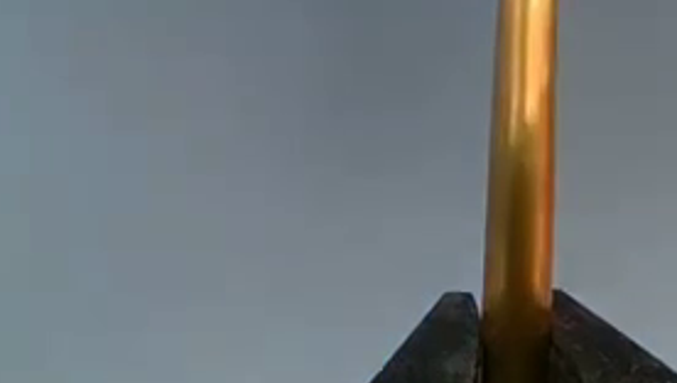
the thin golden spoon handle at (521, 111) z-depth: 8.6 centimetres.
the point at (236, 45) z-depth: 11.7 centimetres.
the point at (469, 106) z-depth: 12.2 centimetres.
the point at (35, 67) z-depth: 11.9 centimetres.
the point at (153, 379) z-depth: 15.4 centimetres.
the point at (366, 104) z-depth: 12.2 centimetres.
